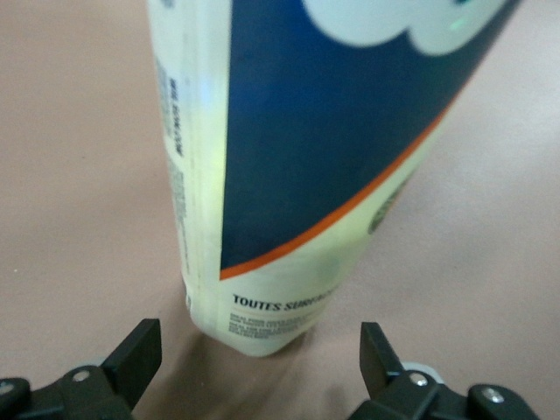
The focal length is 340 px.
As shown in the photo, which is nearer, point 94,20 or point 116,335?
point 116,335

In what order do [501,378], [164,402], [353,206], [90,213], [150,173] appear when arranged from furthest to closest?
1. [150,173]
2. [90,213]
3. [501,378]
4. [164,402]
5. [353,206]

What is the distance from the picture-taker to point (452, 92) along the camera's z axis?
0.228 feet

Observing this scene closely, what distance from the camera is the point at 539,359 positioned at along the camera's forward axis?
19.4 cm

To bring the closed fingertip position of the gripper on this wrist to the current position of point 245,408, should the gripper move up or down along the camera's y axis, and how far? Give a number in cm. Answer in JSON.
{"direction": "down", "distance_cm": 2.7}

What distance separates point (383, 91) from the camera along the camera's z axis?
0.205ft

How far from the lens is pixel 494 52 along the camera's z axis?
475 mm

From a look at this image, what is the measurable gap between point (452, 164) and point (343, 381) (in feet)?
0.705

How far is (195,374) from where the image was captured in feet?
0.526

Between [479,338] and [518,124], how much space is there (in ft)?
0.889

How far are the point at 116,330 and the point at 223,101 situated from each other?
146mm

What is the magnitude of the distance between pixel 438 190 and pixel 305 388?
0.618 ft

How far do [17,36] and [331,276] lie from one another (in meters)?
0.375

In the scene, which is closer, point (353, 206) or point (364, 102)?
point (364, 102)

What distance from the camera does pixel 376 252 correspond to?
0.222 m

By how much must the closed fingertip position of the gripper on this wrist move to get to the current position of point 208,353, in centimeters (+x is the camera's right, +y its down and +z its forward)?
(-2.6, 0.7, 0.3)

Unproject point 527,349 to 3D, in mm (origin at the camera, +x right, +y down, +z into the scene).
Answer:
(143, 79, 196)

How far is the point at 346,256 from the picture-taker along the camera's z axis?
0.109m

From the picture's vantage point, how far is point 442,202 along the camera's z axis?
263 millimetres

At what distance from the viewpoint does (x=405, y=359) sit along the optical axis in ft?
0.595

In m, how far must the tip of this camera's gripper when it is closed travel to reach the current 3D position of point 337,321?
0.047

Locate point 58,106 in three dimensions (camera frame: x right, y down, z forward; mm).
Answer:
(-175, -84, 262)

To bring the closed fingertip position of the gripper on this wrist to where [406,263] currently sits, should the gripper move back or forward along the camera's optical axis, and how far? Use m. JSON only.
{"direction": "forward", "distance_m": 0.056}

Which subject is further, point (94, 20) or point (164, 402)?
point (94, 20)

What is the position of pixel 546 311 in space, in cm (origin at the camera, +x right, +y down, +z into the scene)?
(16.8, 6.3, 21.5)

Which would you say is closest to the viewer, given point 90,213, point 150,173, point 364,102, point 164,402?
point 364,102

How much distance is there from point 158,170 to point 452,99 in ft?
0.674
